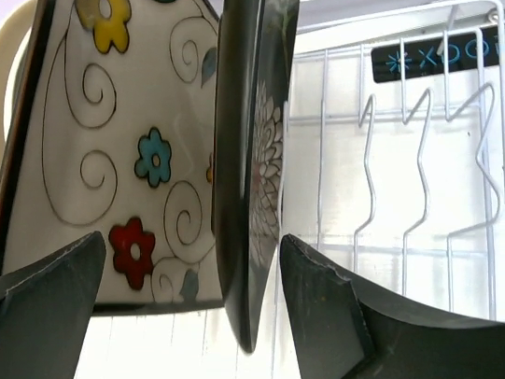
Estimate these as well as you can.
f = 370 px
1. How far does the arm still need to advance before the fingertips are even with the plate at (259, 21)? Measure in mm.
52 millimetres.
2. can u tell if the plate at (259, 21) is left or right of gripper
Right.
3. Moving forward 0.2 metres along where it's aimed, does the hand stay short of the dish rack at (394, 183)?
No.
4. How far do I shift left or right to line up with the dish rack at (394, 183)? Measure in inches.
6.2 inches to the right.
